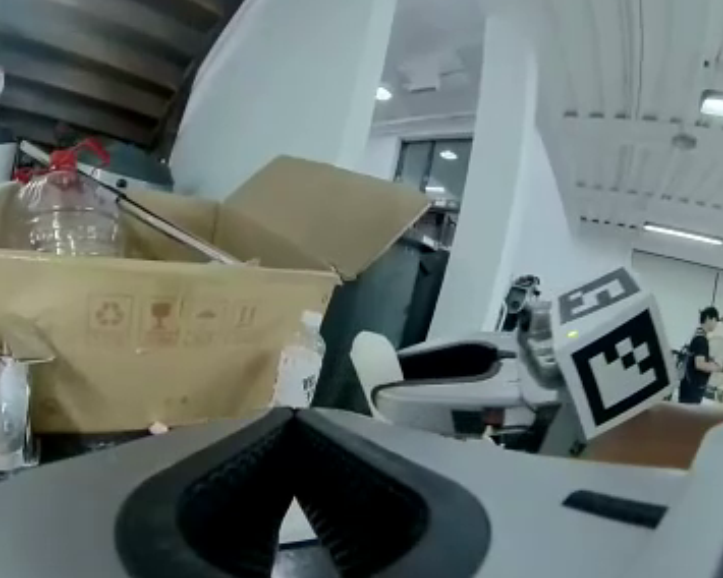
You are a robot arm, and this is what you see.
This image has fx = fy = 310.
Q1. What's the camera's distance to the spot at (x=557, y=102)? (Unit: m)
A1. 2.25 meters

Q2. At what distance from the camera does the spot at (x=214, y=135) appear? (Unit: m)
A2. 1.34 meters

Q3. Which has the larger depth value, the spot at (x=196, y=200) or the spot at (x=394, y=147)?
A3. the spot at (x=394, y=147)

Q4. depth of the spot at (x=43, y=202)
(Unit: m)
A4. 0.36 meters

